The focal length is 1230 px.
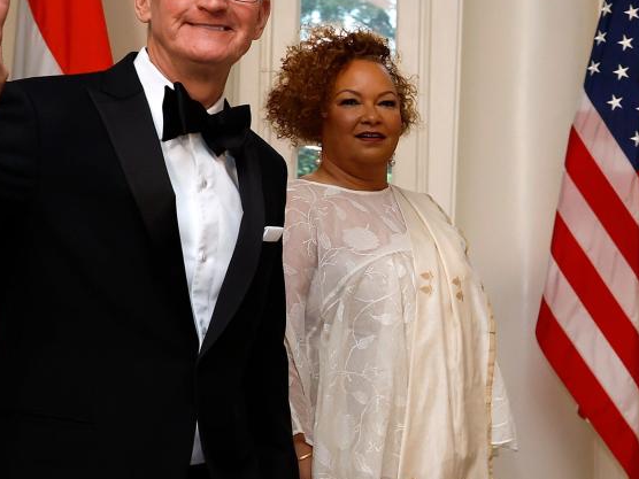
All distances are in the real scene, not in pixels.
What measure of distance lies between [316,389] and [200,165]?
146 cm

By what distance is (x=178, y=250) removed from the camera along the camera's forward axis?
1449 millimetres

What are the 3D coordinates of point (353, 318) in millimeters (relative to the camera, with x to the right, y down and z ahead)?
(81, 190, 2959)

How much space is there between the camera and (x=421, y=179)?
4270mm

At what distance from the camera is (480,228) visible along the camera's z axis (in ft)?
13.8

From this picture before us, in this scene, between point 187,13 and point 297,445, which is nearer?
point 187,13

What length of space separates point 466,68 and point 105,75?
283 cm

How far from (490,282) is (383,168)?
3.60 feet

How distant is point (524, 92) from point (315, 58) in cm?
117

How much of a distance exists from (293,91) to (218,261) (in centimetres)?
173

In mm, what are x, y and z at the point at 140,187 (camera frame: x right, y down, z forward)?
(-211, -61, 1439)

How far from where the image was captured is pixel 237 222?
5.19 ft

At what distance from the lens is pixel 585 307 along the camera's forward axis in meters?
3.88

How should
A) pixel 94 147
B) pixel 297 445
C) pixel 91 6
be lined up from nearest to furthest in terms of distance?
pixel 94 147 < pixel 297 445 < pixel 91 6

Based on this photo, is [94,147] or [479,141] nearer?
[94,147]

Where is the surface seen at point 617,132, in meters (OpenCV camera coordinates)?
(0.94, -0.34, 3.93)

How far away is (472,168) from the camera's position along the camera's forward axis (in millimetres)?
4222

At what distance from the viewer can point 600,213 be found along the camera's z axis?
12.8ft

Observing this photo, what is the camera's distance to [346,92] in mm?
3157

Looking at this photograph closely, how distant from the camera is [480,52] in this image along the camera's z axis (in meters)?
4.21

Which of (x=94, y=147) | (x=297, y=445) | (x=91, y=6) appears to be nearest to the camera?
(x=94, y=147)

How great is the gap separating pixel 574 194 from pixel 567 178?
6 cm
